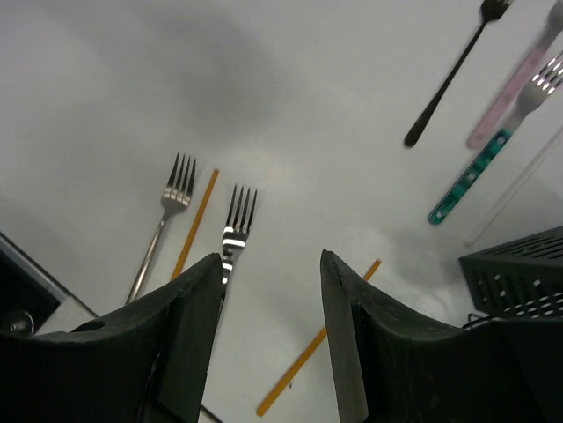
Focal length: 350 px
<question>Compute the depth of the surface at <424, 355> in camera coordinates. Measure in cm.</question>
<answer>around 4.4 centimetres</answer>
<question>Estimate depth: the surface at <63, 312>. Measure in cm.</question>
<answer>around 33.3 centimetres</answer>
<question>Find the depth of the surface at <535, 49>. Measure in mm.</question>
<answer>around 343 millimetres</answer>
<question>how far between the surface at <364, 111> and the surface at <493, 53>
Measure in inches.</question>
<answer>around 5.7 inches</answer>
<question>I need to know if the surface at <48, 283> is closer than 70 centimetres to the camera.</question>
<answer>yes</answer>
